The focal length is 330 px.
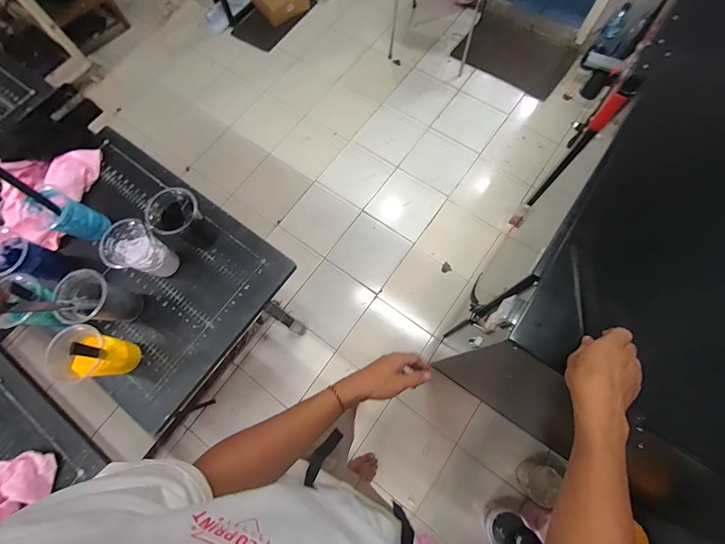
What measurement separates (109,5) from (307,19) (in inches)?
40.42

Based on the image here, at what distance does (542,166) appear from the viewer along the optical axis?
1590 mm

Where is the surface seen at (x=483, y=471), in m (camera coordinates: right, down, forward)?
(0.442, 0.729, 1.214)

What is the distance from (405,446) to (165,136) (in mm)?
1845

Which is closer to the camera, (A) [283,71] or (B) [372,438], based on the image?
(B) [372,438]

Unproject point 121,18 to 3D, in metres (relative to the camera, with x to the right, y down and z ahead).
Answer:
(-1.312, -1.375, 1.798)

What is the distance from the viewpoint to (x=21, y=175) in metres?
0.71

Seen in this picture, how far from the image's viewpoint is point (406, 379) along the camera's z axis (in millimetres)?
512

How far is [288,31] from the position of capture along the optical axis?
1817 mm

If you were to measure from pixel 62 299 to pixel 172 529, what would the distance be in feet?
1.66

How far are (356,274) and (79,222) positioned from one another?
101.3 cm

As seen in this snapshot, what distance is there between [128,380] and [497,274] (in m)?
1.23

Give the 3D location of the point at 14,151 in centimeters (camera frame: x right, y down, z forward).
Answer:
(-73.1, -25.2, 69.5)

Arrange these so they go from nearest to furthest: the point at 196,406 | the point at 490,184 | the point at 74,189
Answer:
the point at 74,189 → the point at 196,406 → the point at 490,184

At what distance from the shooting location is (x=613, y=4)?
151.9 cm

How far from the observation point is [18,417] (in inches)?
23.59

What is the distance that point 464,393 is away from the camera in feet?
4.21

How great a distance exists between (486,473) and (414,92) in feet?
5.80

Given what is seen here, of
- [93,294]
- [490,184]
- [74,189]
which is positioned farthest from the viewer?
[490,184]

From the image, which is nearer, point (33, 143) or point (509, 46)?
point (33, 143)

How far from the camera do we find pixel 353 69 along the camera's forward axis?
5.882 ft

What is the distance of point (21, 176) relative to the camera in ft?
2.32

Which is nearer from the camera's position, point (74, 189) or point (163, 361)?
point (163, 361)
